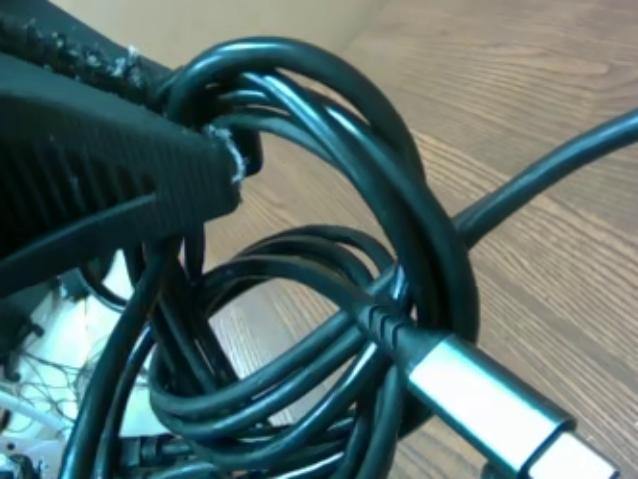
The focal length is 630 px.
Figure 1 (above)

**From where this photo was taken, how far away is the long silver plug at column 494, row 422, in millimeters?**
86 millimetres

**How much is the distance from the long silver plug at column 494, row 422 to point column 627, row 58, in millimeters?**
532 millimetres

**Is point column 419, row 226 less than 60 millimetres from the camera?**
no

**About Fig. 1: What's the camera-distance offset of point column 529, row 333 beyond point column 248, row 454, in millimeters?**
322 millimetres

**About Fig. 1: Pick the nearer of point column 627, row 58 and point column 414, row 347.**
point column 414, row 347

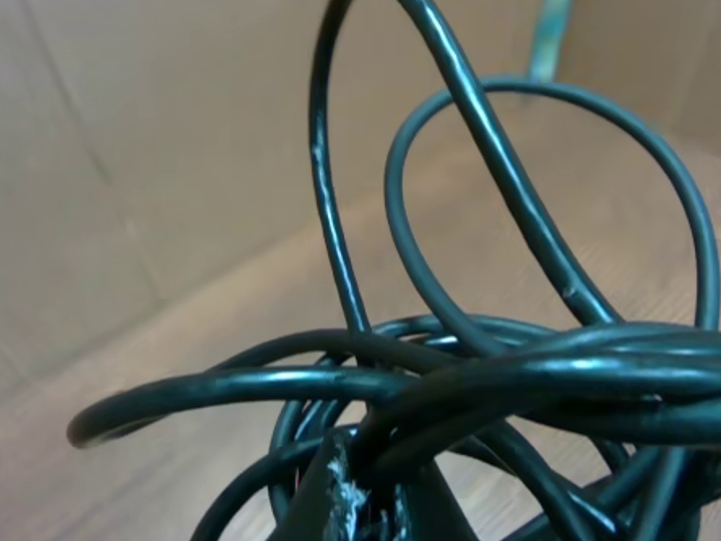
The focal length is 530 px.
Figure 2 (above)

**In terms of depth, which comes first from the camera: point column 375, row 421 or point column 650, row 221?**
point column 375, row 421

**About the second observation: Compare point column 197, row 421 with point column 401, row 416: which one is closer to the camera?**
point column 401, row 416

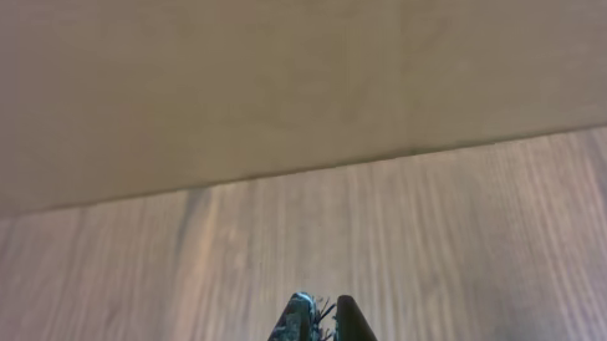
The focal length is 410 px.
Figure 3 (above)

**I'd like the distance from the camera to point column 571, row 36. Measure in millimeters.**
240 millimetres

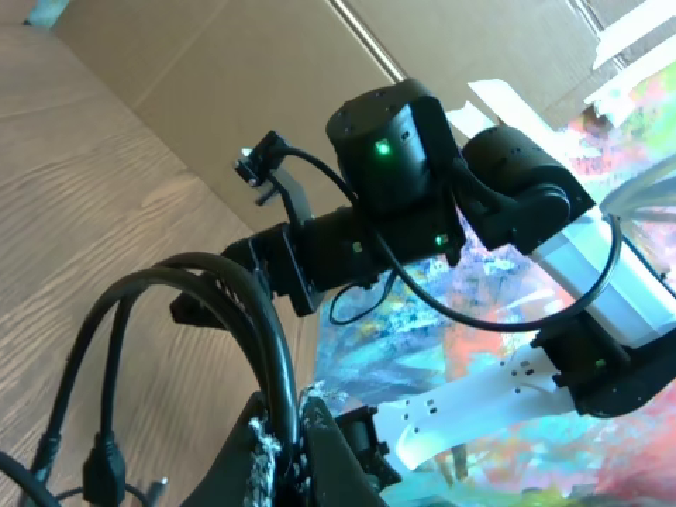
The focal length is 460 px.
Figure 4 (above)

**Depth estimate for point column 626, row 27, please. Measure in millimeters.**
853 millimetres

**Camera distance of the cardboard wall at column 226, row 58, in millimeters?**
863 millimetres

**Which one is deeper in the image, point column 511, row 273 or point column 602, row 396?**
point column 511, row 273

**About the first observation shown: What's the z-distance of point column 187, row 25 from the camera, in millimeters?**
860 millimetres

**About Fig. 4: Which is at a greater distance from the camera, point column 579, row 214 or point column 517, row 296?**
point column 517, row 296

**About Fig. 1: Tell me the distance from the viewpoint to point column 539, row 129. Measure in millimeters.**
555 millimetres

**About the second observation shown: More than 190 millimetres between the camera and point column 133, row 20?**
yes

